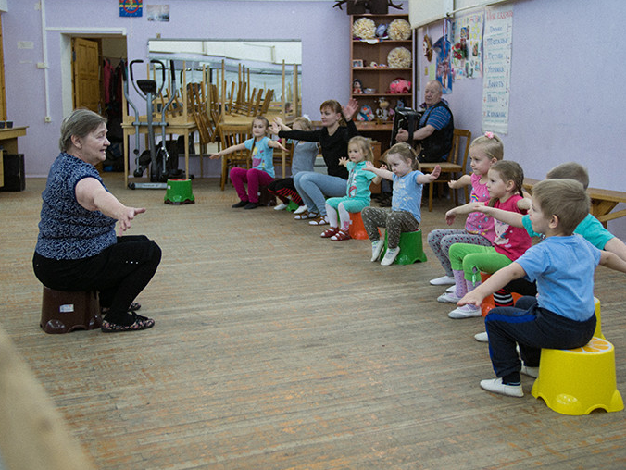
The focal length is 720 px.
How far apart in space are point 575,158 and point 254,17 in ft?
20.2

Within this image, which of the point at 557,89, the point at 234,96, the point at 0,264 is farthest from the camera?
the point at 234,96

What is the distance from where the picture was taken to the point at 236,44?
10.9 meters

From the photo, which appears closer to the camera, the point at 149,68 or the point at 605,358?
the point at 605,358

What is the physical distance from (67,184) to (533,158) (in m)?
4.93

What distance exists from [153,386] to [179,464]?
0.71 metres

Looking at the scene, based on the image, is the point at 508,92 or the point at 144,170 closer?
the point at 508,92

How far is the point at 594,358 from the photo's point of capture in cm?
270

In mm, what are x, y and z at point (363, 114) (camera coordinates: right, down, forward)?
(711, -1703, 10107)

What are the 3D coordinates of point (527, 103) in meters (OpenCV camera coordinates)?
(2.13, -1.31, 7.09)

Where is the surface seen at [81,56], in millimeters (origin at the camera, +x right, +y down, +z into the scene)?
(-3777, -2917, 11791)

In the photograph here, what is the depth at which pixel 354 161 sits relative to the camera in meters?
6.16

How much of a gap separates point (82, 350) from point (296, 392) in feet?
3.76

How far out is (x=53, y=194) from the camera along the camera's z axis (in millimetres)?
3470

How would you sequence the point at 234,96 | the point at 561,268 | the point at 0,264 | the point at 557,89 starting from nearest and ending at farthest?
the point at 561,268 < the point at 0,264 < the point at 557,89 < the point at 234,96

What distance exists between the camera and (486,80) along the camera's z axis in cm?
787

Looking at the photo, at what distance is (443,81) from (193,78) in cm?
386

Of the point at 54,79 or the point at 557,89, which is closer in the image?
the point at 557,89

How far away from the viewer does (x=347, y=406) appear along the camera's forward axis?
2.80m

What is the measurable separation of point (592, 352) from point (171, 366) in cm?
176

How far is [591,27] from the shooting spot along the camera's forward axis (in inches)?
236

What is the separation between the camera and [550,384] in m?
2.79

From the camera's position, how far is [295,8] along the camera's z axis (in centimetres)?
1093
